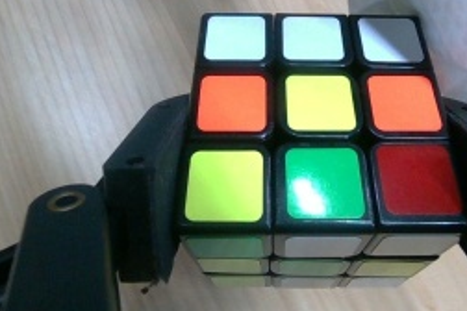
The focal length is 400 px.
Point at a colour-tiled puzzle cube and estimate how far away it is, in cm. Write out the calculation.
Position in the image: (321, 208)
Opposite edges: (186, 150), (447, 150)
Size in the image = 447 - 186 = 261 px
Physical size ≈ 4.7 cm
Depth = focal length × physical size / size in the image = 400 × 4.7 / 261 = 7.2 cm
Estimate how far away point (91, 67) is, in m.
0.171
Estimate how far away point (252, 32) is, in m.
0.092
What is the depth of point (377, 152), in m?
0.073
